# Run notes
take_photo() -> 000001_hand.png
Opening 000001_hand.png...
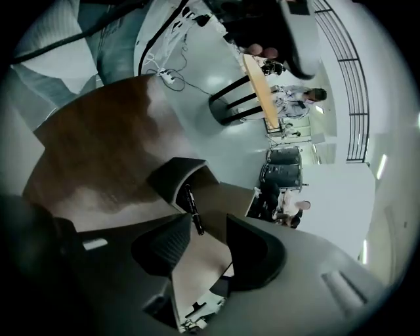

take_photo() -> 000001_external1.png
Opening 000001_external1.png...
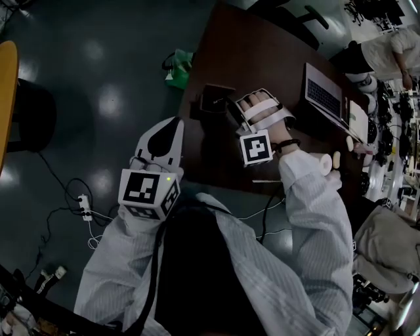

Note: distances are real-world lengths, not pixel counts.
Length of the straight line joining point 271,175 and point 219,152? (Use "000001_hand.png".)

Approximately 1.91 m

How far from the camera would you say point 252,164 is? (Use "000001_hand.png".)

Approximately 2.08 m

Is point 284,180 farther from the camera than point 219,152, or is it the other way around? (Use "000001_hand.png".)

Point 284,180

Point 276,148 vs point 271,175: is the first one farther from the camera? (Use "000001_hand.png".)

Yes

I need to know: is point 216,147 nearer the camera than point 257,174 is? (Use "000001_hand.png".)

Yes

